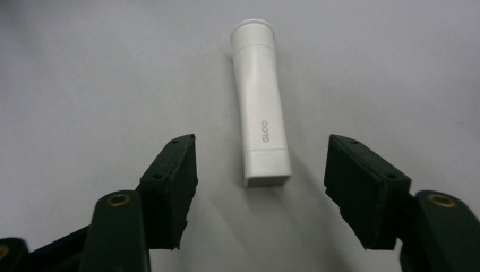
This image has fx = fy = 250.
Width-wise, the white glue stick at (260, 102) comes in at 1.9 centimetres.
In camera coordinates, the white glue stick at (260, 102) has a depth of 11.7 centimetres.
